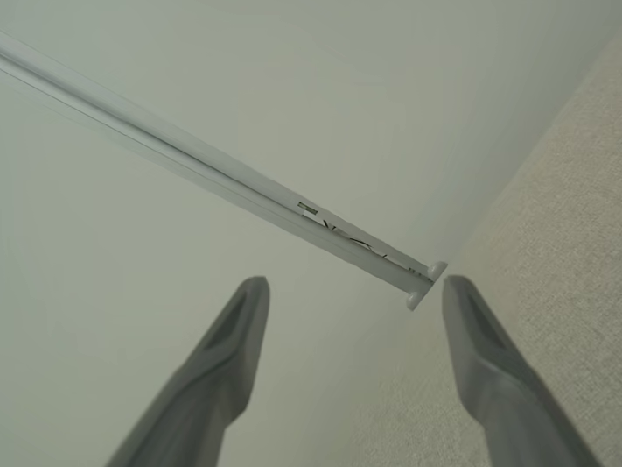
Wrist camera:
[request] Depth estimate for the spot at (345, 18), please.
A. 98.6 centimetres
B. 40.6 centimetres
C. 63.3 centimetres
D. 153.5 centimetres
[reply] C.
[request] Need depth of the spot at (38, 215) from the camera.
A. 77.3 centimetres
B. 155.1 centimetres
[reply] A.
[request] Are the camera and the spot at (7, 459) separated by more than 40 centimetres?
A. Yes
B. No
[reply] A.
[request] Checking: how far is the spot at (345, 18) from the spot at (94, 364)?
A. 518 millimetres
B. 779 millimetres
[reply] B.
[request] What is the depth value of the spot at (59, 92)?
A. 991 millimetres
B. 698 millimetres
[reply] B.
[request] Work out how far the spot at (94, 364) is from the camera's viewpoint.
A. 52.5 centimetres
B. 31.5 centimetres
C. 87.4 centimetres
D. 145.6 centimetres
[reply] C.
